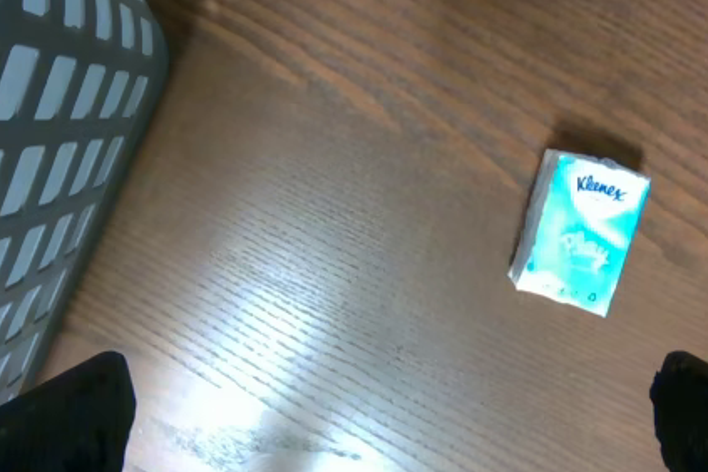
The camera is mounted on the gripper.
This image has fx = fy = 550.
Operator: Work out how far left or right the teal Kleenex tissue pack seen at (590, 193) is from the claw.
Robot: 10.1cm right.
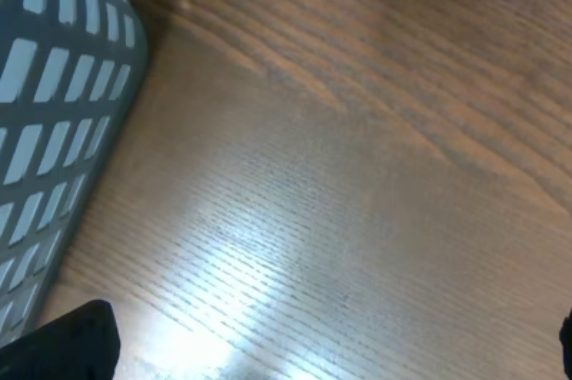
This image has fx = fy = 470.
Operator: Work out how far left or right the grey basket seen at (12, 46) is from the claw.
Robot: 10.8cm left.
